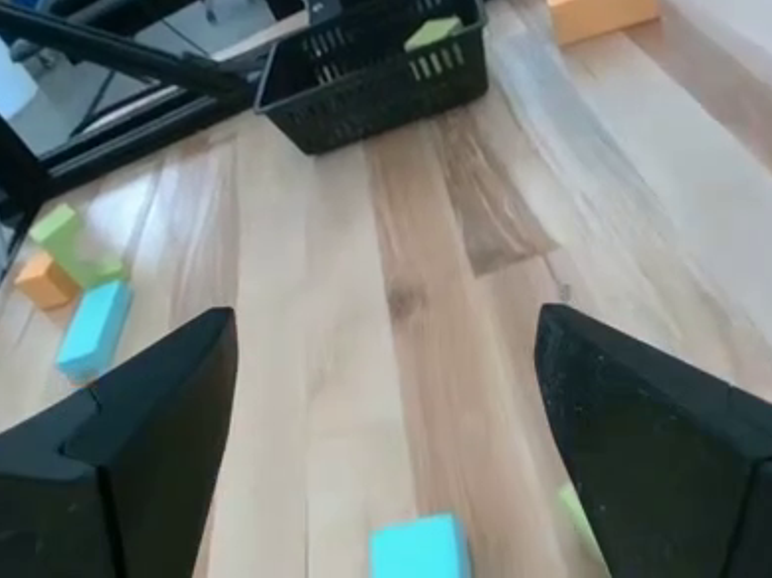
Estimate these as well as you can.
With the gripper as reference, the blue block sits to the right.
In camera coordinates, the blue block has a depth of 20.1 centimeters.
